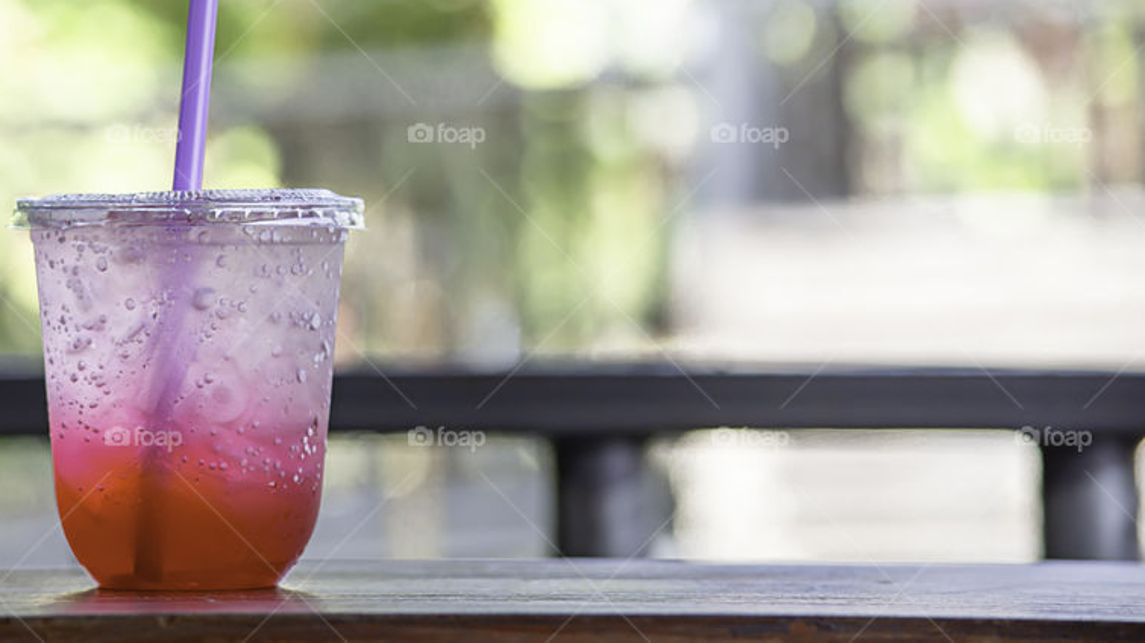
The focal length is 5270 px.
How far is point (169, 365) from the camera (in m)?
1.460
